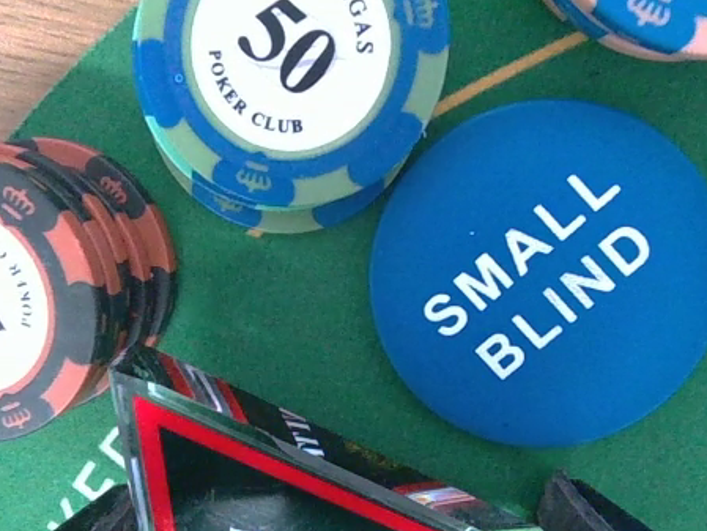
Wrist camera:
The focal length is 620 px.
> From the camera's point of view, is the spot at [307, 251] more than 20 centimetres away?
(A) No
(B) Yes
(A) No
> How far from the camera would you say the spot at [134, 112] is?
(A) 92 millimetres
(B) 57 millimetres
(A) 92 millimetres
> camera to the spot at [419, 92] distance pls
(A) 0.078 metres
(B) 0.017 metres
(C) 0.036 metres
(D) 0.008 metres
(A) 0.078 metres
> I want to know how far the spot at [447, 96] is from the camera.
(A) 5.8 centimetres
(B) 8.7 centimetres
(B) 8.7 centimetres
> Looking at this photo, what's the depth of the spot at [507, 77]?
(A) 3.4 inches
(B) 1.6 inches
(A) 3.4 inches
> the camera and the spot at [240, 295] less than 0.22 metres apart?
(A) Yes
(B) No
(A) Yes
